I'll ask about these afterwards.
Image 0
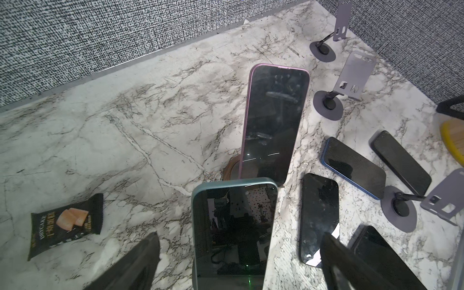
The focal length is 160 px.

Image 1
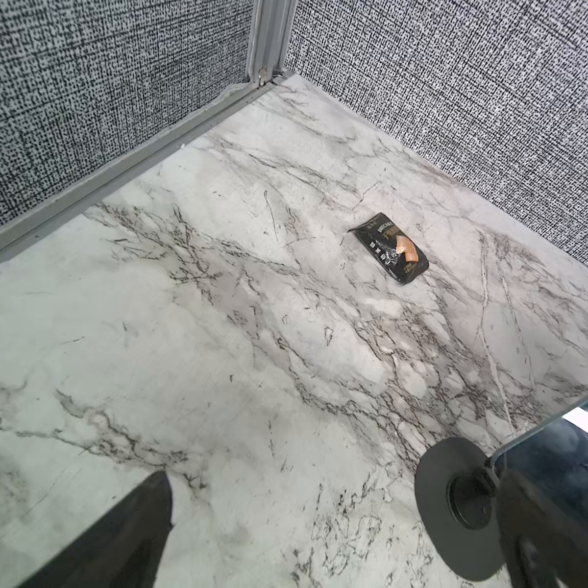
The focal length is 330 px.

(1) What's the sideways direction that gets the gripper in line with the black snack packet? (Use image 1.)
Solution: Right
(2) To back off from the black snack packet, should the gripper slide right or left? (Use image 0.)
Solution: Right
